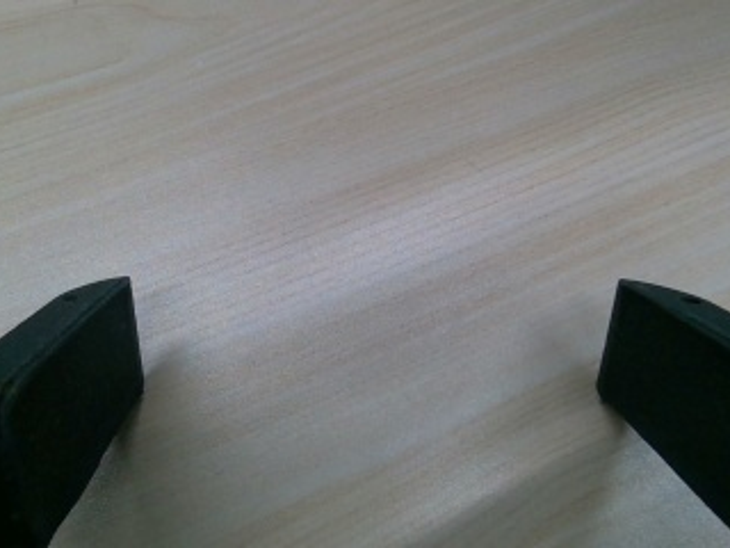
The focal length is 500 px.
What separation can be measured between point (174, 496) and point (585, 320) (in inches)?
3.51

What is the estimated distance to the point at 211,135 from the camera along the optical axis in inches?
4.86

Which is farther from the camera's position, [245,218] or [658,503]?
[245,218]

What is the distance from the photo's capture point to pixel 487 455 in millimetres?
95

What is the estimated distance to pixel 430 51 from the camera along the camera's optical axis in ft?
0.468

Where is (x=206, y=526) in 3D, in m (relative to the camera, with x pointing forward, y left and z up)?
(0.085, 0.028, -0.045)

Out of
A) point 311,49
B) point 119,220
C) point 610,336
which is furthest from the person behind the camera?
point 311,49

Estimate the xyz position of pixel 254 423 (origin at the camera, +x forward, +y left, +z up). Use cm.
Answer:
(9.3, 2.1, -2.9)

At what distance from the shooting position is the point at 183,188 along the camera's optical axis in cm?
11.6

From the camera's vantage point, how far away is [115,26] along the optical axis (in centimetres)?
13.9

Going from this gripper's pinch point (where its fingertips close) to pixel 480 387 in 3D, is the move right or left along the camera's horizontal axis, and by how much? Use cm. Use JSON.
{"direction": "right", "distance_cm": 2.2}

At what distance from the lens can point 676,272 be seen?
0.378ft

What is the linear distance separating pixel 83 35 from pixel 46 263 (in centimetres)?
7.6

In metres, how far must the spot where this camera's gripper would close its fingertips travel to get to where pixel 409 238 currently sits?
0.017

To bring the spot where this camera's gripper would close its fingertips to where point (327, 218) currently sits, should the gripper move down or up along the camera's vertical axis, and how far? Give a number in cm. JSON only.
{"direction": "up", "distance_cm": 1.9}

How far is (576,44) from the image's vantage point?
14.8cm

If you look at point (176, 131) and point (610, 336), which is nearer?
point (610, 336)

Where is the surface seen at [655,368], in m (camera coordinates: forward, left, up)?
(0.080, -0.045, -0.015)

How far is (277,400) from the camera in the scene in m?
0.096

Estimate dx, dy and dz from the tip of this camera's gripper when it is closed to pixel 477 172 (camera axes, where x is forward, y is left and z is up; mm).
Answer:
(11, -27, 31)

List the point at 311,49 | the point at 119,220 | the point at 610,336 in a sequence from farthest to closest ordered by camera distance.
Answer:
the point at 311,49 → the point at 119,220 → the point at 610,336

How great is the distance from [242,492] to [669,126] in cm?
13.7

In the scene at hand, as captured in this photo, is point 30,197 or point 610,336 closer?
point 610,336

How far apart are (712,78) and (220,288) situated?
145mm

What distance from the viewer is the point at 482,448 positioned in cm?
9.5

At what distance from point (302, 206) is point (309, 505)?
0.210 feet
